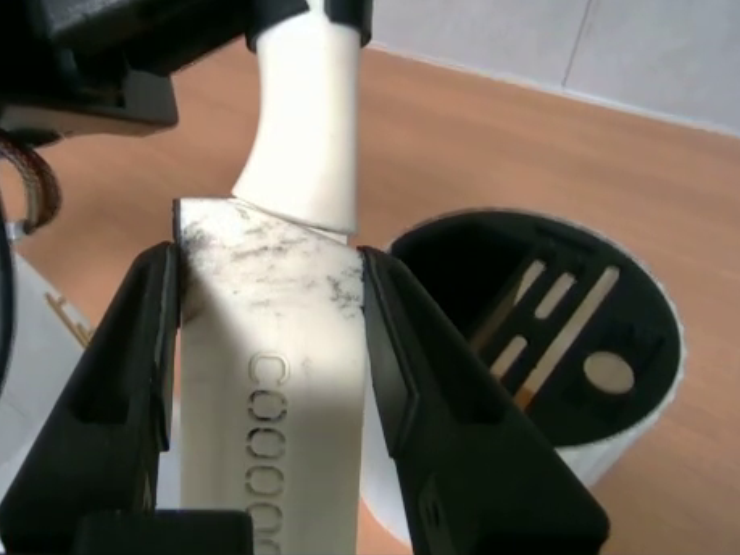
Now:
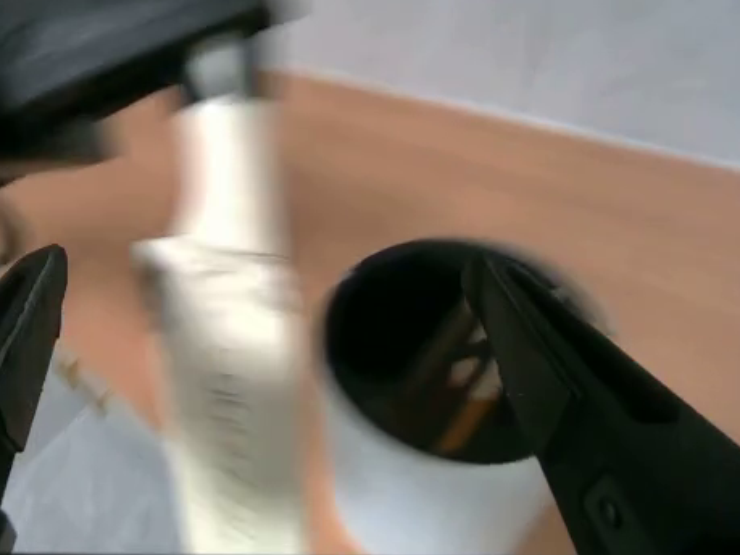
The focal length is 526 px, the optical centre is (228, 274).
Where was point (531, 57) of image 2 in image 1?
[579, 26]
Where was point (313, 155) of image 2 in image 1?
hidden
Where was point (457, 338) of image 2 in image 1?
[511, 314]
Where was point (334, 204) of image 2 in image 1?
[366, 176]
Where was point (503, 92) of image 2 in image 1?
[546, 64]
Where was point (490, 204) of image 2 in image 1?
[529, 180]
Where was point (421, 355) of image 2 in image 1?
[473, 328]
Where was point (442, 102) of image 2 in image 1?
[480, 74]
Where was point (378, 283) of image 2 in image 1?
[426, 253]
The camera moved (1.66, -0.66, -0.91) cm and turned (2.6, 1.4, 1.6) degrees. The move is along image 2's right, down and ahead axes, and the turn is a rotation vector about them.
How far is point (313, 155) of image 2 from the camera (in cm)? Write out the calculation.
In image 1: hidden, so can't triangulate
Depth: about 74.4 cm
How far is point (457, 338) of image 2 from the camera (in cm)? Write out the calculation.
In image 1: (511, 314)
Lens distortion: small
With the camera's turn undone = (511, 314) rotated by (-2.6, -1.4, -1.6) degrees = (497, 330)
Parallax in x = 497 - 457 = 40 px
Pixels from centre = 497 - 228 = 269 px
Depth = (focal length * move right - pixels from centre * move ahead) / parallax = (526 * 1.66 - 269 * (-0.91)) / 40 = (873.16 - (-244.79)) / 40 = 1117.95 / 40 = 27.9 cm
